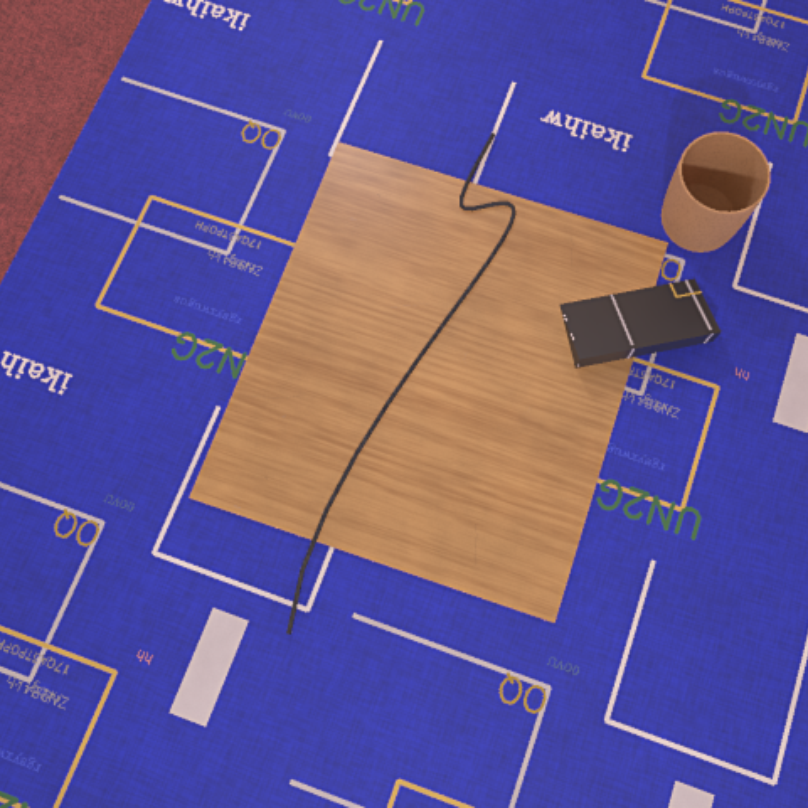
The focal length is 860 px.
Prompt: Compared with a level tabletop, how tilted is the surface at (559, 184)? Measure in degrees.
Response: 0

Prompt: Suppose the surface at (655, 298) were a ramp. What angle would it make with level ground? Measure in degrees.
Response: 23

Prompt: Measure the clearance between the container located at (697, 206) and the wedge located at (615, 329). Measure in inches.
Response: 0.9

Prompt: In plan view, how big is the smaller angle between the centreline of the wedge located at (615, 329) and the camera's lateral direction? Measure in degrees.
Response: 10

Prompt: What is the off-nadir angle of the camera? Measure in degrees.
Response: 15

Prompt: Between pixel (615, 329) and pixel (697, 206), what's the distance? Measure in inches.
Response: 3.8

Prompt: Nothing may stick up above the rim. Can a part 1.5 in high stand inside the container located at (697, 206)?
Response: Yes.

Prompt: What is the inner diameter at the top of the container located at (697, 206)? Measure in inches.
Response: 2.3

